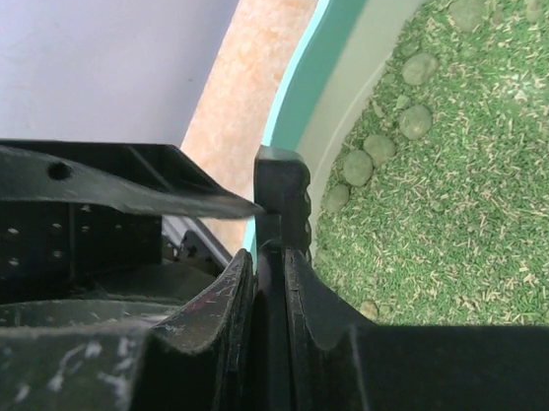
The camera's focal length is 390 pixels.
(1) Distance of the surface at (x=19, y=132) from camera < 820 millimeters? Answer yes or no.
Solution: yes
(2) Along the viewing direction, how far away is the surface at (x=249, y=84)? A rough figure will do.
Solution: Seen from the camera, the surface at (x=249, y=84) lies at a depth of 625 millimeters.
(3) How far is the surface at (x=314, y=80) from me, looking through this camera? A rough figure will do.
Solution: The surface at (x=314, y=80) has a depth from the camera of 358 millimeters.
